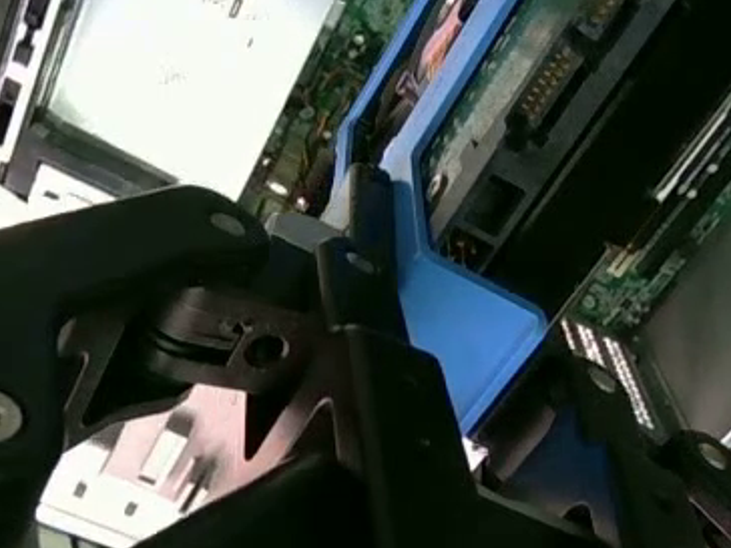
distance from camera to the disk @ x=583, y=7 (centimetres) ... 12.3
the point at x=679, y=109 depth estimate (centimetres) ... 12.0
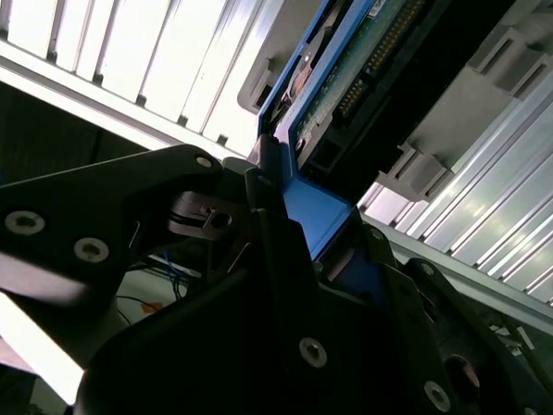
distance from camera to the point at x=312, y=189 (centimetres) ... 13.2
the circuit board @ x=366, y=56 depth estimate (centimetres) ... 12.0
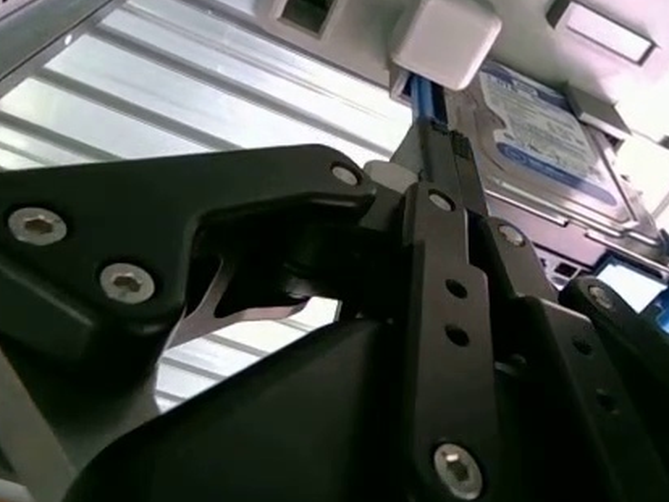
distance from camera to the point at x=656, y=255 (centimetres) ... 23.9
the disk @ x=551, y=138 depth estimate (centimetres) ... 28.1
